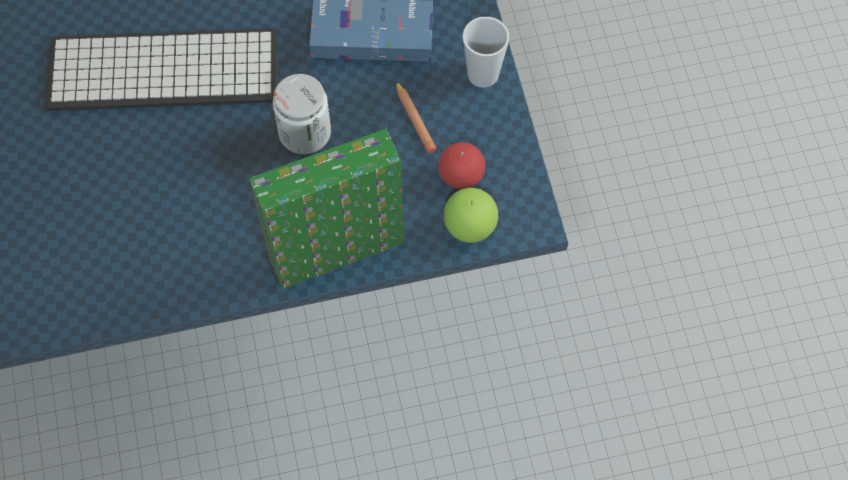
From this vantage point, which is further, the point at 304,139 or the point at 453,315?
the point at 453,315

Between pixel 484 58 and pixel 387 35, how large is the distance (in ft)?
0.593

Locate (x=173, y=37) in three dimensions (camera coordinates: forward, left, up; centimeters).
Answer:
(218.7, 39.7, 32.1)

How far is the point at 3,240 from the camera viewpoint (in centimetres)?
206.0

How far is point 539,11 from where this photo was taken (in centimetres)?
294.3

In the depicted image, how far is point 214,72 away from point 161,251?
306 mm

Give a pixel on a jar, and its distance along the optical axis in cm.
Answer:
(301, 114), 201.7 cm

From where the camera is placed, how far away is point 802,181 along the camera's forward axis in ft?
9.112

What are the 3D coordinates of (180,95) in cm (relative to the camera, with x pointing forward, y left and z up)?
(214.3, 37.8, 22.5)

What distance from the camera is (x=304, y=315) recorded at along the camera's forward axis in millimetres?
2657

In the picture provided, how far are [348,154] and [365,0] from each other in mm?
460

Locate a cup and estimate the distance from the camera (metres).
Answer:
(485,49), 2.159 metres

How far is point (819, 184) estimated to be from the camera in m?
2.775

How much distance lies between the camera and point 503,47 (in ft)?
6.797

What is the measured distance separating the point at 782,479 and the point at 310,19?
119.5 centimetres

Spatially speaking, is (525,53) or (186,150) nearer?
(186,150)

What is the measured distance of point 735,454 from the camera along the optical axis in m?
2.546

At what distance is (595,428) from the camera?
8.418 ft
